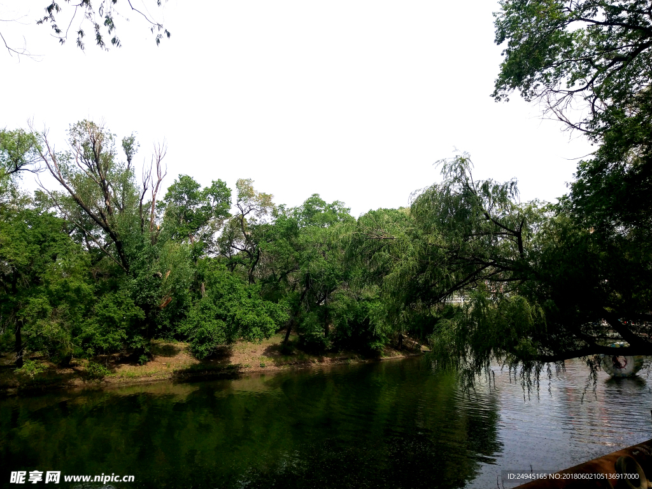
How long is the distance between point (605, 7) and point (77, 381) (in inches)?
1103

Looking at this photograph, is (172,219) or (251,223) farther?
(251,223)

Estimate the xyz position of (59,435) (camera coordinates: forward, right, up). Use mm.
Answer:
(13305, -8783, -6306)

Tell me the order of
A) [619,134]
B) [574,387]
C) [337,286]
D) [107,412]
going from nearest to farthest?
[619,134], [107,412], [574,387], [337,286]

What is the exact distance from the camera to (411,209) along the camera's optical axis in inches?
446

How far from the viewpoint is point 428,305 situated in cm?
1138

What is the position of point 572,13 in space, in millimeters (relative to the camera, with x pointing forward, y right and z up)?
(8133, 4958, 4663)

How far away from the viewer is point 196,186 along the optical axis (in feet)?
122

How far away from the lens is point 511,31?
9414 millimetres

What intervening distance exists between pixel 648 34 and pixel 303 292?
29758 millimetres

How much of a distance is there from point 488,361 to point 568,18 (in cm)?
786

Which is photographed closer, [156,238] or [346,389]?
[346,389]

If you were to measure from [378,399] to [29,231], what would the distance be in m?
20.1

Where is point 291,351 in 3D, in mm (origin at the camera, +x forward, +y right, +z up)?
(34250, -2944, -9049)

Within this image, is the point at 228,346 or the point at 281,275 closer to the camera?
the point at 228,346

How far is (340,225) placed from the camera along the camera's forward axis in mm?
21078

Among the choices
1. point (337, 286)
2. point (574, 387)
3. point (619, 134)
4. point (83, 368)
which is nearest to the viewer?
point (619, 134)

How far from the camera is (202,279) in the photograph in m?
31.3

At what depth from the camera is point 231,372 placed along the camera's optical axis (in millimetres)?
28688

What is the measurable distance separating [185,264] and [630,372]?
89.7 feet

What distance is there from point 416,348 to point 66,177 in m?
34.7

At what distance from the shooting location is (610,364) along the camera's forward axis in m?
22.8

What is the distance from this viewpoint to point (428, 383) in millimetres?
23047
